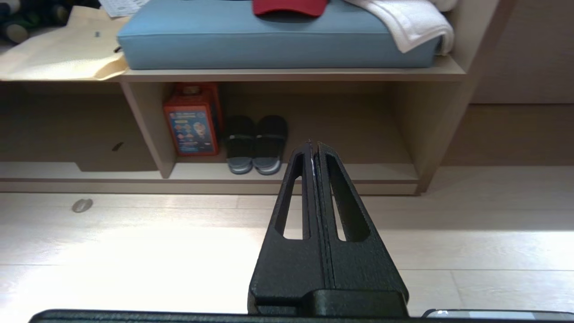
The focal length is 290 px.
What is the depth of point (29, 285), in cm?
74.7
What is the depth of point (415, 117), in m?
0.930
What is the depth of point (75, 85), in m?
1.234
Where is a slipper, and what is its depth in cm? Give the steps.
Position in the image: (271, 124)
Edge pixels: (254, 143), (284, 147)
Span in pixels = sqrt((284 - 254)**2 + (147 - 143)**2) = 30 px
Real span ~ 10.0 cm
Depth = focal length * real span / span in pixels = 290 * 10.0 / 30 = 96.7 cm
